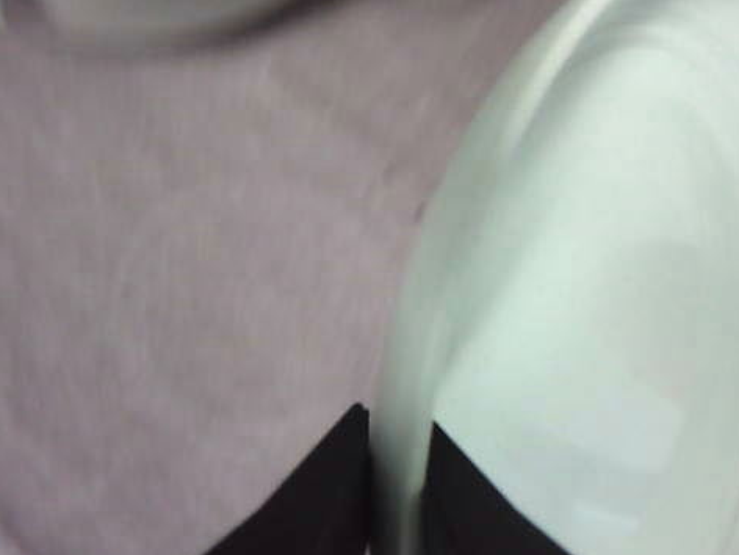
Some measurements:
[request] How far away does the green plate at <653, 290> sit from the point where this was shot (inches)? A rough figure will do.
[reply] That's 6 inches.
[request] For this image, determine the depth of the spot at pixel <612, 198>. (in inches) A rough figure will do.
[reply] About 6 inches from the camera.
[request] Which is the far one, the spot at pixel <110, 300> or the spot at pixel <702, 348>?
[reply] The spot at pixel <110, 300> sits farther back.
[request] At what distance from the camera does the spot at pixel <100, 224> appear (inches)? A rough figure will do.
[reply] 13 inches or so.
[request] quick check: the spot at pixel <254, 231> or the spot at pixel <567, 522> closer to cam?
[reply] The spot at pixel <567, 522>, by the look of it.
[request] Report the depth value at the spot at pixel <257, 325>. (in inches) A rough figure will do.
[reply] About 13 inches from the camera.
[request] Any idea how far the green plate at <653, 290> is from the spot at pixel <100, 224> (inches)? A rough figure will do.
[reply] Around 10 inches, point to point.
